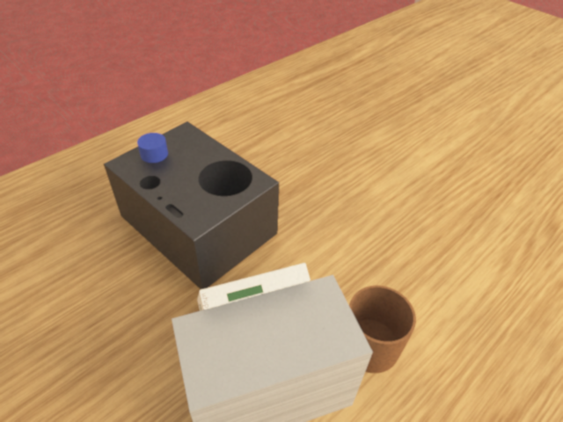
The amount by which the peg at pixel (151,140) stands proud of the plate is 1.6 cm.
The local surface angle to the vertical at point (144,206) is 1 degree.
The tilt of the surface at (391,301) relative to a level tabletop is 90 degrees.
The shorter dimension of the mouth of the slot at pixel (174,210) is 0.7 cm.
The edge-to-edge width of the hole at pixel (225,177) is 4.8 cm.
